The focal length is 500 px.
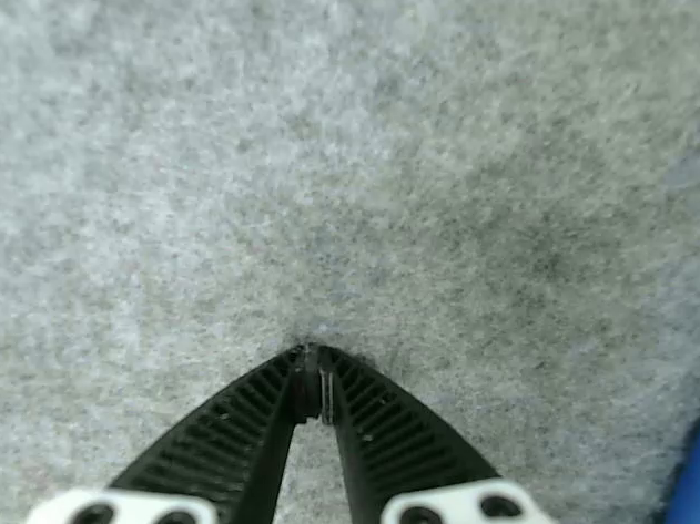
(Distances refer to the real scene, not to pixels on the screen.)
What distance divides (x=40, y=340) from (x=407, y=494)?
0.295 feet

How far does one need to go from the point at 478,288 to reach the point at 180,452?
0.067 metres

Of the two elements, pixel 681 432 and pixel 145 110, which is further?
pixel 681 432

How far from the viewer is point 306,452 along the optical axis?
0.131 meters

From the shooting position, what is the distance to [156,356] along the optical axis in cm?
11.7

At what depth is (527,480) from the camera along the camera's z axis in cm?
13.5

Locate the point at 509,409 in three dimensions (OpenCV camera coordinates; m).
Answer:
(0.039, 0.036, 0.125)

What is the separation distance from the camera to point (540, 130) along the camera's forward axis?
9.6cm

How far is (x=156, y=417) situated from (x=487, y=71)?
108 mm

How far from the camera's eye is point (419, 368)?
0.120 metres

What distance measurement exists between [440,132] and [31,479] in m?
0.138

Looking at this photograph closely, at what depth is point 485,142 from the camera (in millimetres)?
97

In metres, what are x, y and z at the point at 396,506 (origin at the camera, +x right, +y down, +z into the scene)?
(0.007, 0.035, 0.073)

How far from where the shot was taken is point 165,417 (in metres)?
0.125

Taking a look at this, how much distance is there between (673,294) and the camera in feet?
0.366

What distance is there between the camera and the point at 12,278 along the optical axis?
0.108 m

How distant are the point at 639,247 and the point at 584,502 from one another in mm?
75

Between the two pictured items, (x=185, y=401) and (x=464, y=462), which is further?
(x=185, y=401)

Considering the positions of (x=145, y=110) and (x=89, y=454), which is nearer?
(x=145, y=110)

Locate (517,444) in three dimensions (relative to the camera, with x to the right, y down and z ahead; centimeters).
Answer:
(4.2, 4.6, 13.0)

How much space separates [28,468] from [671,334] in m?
0.164
